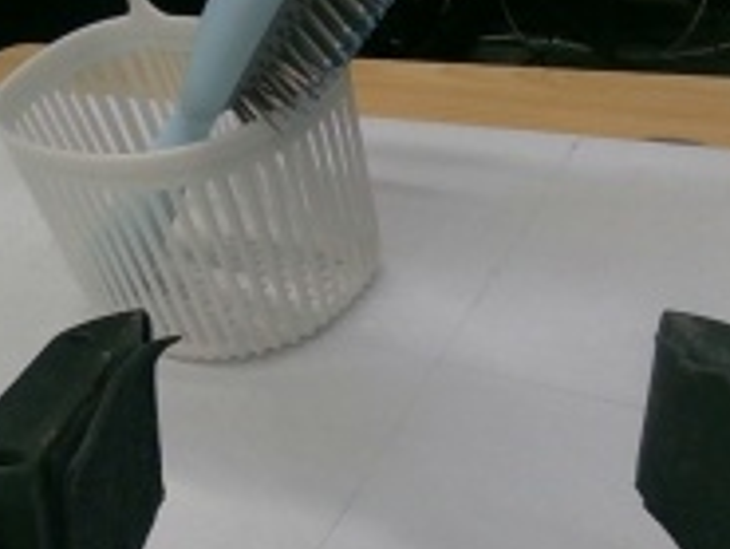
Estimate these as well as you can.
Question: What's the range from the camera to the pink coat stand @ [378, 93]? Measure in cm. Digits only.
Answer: pink coat stand not visible

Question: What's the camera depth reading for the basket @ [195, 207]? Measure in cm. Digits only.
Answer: 27

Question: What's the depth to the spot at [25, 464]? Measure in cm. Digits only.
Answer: 7

